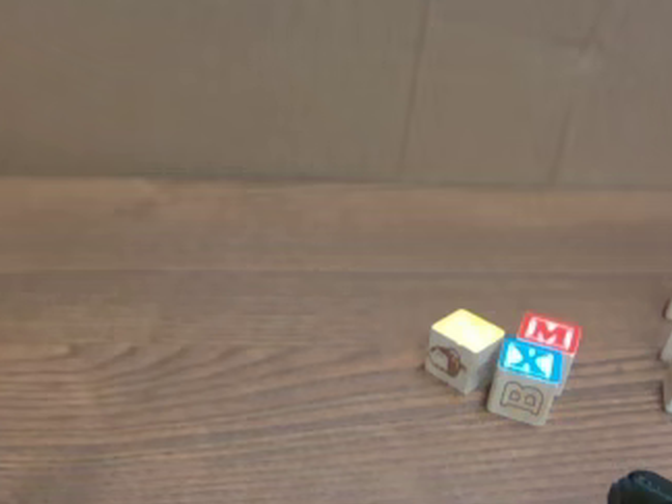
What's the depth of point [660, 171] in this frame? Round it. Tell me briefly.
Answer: Looks like 68 centimeters.
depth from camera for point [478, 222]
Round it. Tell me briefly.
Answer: Close to 58 centimeters.
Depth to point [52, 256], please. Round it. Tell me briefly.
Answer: Roughly 46 centimeters.
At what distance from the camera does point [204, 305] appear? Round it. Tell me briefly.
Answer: About 43 centimeters.
